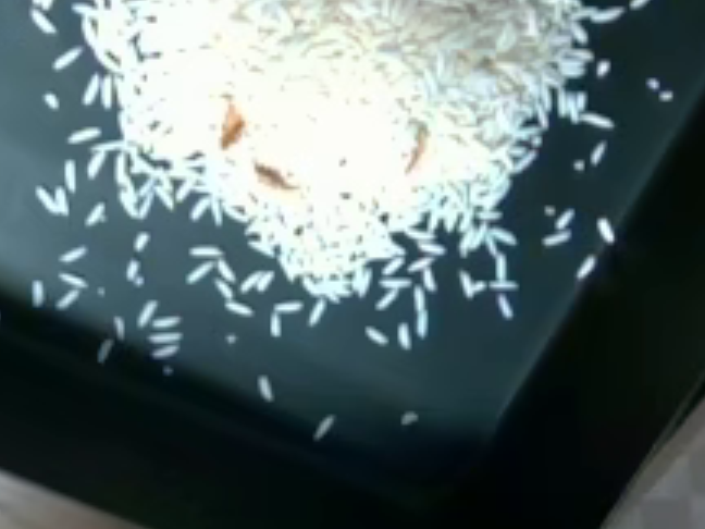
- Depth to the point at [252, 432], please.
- 24.9 centimeters
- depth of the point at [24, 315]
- 23.0 centimeters
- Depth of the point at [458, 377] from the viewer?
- 25.3 centimeters
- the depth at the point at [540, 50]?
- 22.6 centimeters
